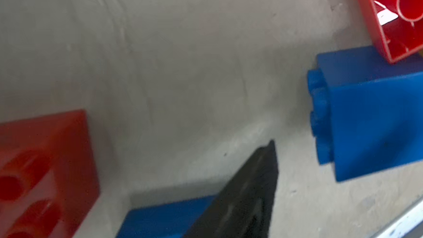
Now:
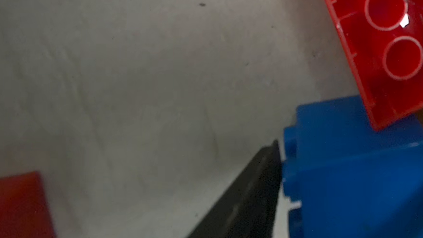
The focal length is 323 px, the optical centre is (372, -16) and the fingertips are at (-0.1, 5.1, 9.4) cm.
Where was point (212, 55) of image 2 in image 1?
[245, 6]
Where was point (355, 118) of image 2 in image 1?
[369, 60]
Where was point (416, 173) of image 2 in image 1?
out of view
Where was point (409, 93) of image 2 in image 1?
[418, 34]
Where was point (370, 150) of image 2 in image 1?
[388, 76]
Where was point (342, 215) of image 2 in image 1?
[365, 132]
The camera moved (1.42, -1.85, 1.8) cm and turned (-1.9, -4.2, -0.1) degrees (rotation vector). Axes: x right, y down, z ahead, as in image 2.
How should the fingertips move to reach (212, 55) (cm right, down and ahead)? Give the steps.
In image 1: (245, 6)
Lens distortion: small
With the camera's turn undone = (245, 6) rotated by (1.9, 4.2, 0.1) degrees = (272, -5)
Disparity in x = 272 - 212 = 60 px
Pixels from centre = 272 - 372 = -100 px
Depth = (focal length * move right - pixels from centre * move ahead) / disparity = (323 * 1.42 - (-100) * 1.8) / 60 = (458.66 - (-180)) / 60 = 638.66 / 60 = 10.6 cm
Right of the camera ~ -5.3 cm
Down from the camera ~ 2.2 cm
From the fingertips = (right, down, depth) - fingertips = (-5.3, 2.2, 10.6) - (-0.1, 5.1, 9.4) = (-5.2, -2.9, 1.2) cm
Between the fingers? no
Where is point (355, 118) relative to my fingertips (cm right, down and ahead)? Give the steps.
In image 1: (369, 60)
Lens distortion: small
With the camera's turn undone = (369, 60) rotated by (1.9, 4.2, 0.1) degrees = (393, 49)
Disparity in y = 49 - 118 = -69 px
Pixels from centre = 49 - (-16) = 65 px
Depth = (focal length * move down - pixels from centre * move ahead) / disparity = (323 * (-1.85) - 65 * 1.8) / (-69) = (-597.55 - 117) / (-69) = -714.55 / (-69) = 10.4 cm
Right of the camera ~ -0.5 cm
Down from the camera ~ 4.0 cm
From the fingertips = (right, down, depth) - fingertips = (-0.5, 4.0, 10.4) - (-0.1, 5.1, 9.4) = (-0.4, -1.1, 1.0) cm
Between the fingers? maybe
